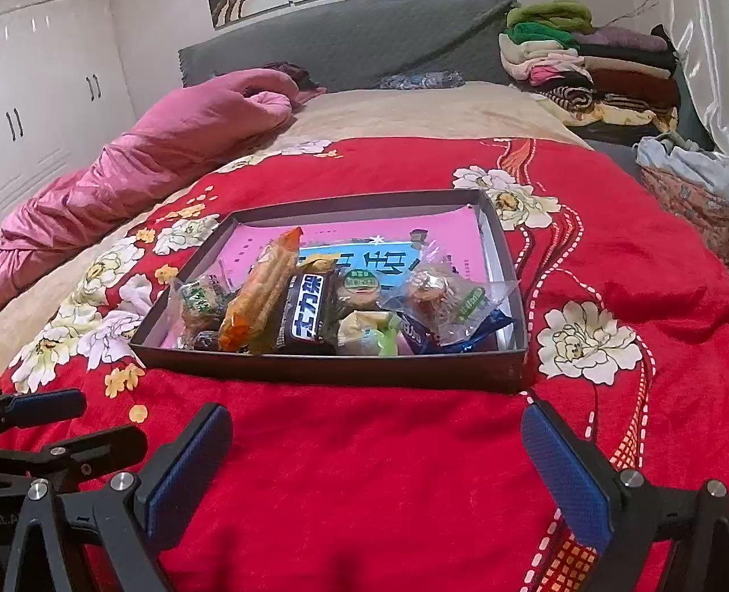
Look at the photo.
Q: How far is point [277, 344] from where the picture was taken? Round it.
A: roughly 9 in
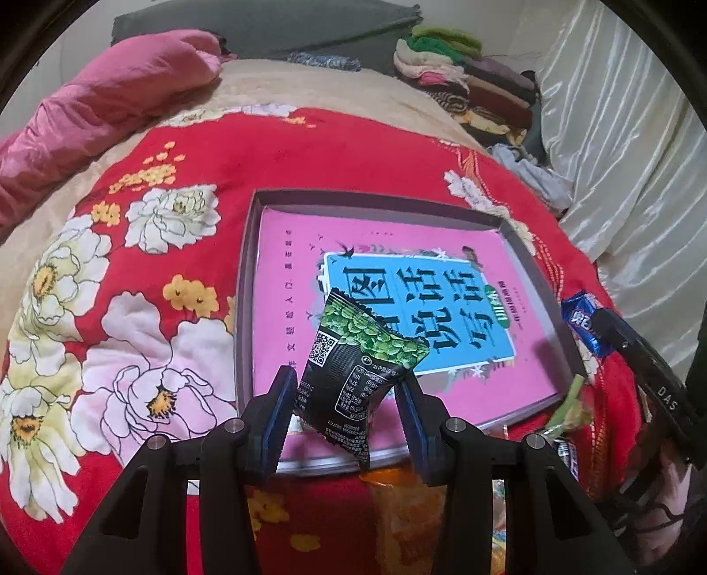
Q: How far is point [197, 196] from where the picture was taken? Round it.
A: roughly 9 in
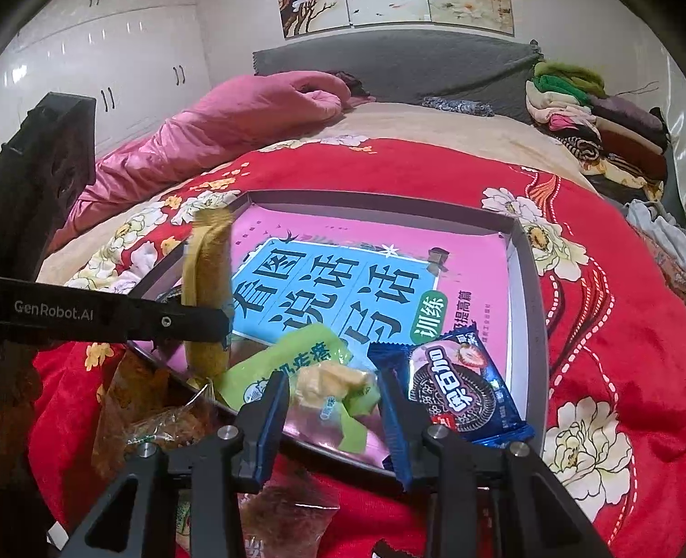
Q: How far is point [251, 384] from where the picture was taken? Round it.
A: roughly 5 in
